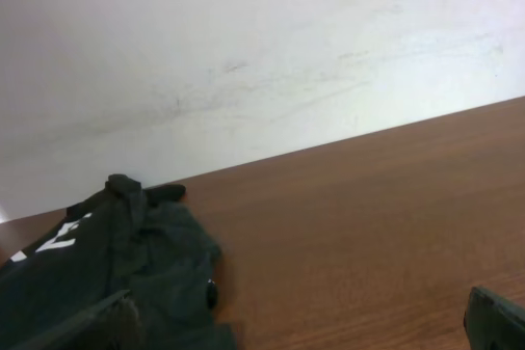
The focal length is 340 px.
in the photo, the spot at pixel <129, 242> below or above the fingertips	above
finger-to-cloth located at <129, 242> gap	16.0 in
